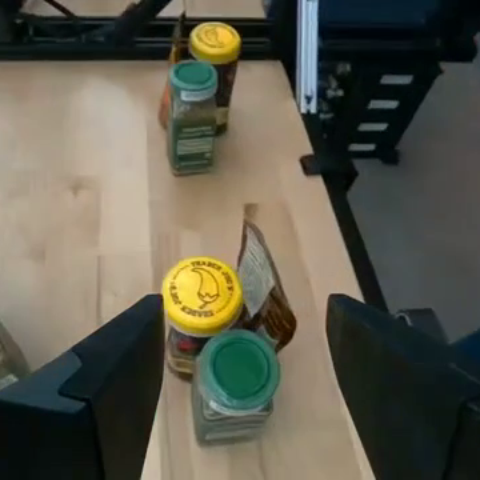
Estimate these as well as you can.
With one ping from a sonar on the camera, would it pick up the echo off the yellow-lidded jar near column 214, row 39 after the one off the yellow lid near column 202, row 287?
yes

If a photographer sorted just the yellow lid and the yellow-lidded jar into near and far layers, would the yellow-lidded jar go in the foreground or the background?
the background

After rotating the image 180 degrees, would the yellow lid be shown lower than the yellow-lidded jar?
no

